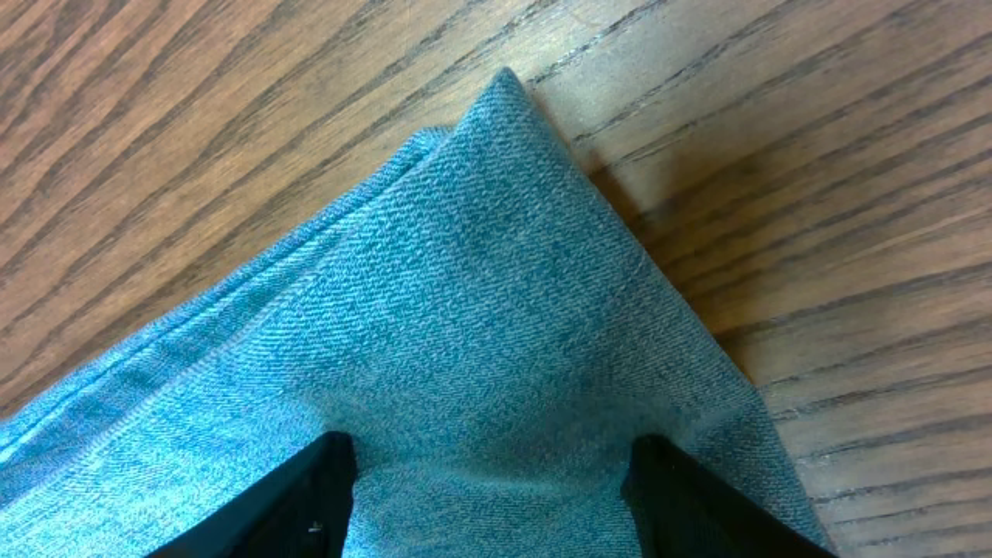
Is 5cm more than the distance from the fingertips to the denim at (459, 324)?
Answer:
Yep.
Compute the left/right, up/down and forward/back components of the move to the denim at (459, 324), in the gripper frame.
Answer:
Left: 0.6cm / up: 2.4cm / forward: 1.0cm.
